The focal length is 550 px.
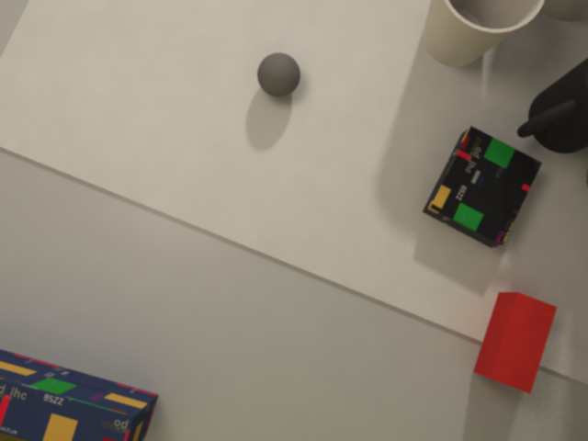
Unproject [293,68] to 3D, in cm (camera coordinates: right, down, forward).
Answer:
(0.0, -13.6, 49.1)

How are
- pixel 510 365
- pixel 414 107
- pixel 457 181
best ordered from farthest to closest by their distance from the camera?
pixel 414 107
pixel 457 181
pixel 510 365

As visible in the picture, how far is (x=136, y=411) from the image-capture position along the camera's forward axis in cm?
41.6

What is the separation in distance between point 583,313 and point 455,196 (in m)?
0.166

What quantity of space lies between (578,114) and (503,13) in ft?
0.391

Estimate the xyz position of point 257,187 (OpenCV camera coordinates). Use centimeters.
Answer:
(-3.4, -3.0, 51.2)

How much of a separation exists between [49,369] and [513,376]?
391 mm

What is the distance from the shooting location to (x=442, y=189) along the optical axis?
1.602 ft

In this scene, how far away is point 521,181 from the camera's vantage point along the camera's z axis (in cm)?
49.2

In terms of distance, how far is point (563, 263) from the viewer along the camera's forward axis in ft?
1.682

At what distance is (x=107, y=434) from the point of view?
0.399 metres

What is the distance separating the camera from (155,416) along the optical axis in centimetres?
48.5

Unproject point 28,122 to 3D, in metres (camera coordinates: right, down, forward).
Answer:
(-0.249, -0.092, 0.512)

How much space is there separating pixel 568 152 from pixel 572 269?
111 millimetres

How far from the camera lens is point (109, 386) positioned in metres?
0.467

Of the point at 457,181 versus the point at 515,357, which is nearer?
the point at 515,357

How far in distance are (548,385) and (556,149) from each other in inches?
8.64

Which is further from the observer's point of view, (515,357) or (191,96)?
(191,96)

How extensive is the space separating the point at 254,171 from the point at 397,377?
230mm

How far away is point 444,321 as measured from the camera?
0.502 meters

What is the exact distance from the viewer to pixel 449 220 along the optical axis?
1.625 feet

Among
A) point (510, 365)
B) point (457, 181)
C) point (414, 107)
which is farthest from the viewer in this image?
point (414, 107)
